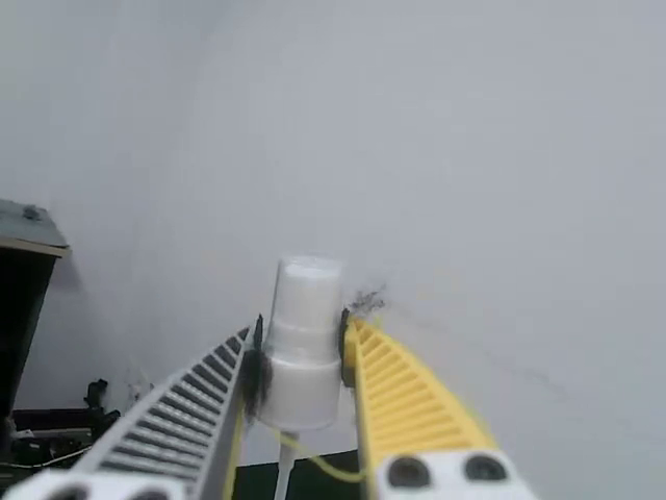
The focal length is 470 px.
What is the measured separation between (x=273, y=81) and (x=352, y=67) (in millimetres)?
292

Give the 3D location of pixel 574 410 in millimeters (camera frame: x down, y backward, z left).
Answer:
(214, -608, -327)

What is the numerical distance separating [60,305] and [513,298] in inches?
59.99

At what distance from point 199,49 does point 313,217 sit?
89.9 cm

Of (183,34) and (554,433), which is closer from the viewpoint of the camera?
(554,433)

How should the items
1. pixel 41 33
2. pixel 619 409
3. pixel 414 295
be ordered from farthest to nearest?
pixel 41 33 → pixel 414 295 → pixel 619 409

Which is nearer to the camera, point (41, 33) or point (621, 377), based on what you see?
point (621, 377)

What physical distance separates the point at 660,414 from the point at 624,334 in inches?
3.72

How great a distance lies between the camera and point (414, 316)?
0.80 meters

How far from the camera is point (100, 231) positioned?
1.63 metres

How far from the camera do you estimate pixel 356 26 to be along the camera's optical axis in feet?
3.27

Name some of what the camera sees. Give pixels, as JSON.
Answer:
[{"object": "thin tube", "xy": [283, 472]}]

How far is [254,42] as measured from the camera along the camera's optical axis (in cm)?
130.0

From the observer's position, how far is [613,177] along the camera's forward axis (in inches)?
23.55

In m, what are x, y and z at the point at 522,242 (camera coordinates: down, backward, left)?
(-0.002, -0.676, -0.290)

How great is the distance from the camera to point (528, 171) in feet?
2.23

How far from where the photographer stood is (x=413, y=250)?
0.82 m

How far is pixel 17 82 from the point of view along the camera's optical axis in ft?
4.54
